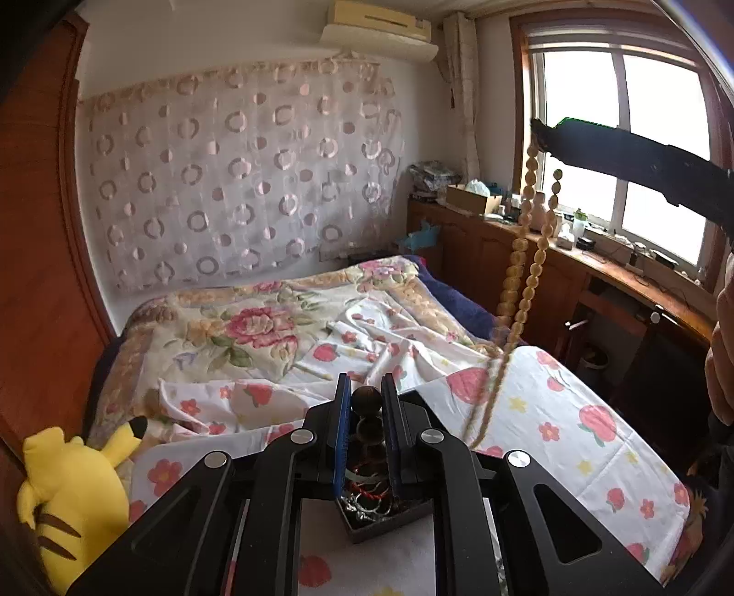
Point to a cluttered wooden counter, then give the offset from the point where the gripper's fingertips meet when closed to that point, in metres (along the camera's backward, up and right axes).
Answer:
(597, 257), offset (-0.980, 0.324, 1.226)

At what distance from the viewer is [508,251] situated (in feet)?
4.701

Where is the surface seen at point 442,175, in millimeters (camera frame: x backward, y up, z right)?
(-1916, 1034, 580)

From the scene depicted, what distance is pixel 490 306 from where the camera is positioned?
5.418ft

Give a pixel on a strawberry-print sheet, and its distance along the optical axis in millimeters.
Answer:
[574,422], 308 millimeters

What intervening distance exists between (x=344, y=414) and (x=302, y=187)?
195.5 cm

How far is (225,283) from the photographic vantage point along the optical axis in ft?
6.054

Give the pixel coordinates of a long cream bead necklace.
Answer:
(540, 256)

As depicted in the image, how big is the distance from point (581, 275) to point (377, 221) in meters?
1.507

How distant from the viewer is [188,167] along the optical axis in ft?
4.456

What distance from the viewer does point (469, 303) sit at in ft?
3.753

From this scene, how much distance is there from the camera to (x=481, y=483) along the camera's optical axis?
6.4 cm

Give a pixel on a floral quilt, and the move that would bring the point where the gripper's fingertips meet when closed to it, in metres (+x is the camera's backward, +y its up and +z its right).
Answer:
(239, 330), offset (-0.823, -0.034, -0.462)

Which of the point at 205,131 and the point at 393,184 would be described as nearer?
the point at 205,131

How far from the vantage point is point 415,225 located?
2.154m

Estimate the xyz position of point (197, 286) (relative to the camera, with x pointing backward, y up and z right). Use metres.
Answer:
(-1.754, 0.182, -1.202)

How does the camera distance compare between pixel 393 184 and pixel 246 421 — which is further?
pixel 393 184

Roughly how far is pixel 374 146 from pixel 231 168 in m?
1.012

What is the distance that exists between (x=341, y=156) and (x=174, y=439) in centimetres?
190.4

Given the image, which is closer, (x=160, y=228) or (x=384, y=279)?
(x=384, y=279)

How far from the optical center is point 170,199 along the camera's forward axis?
1.398 meters

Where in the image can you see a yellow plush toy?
[69, 495]
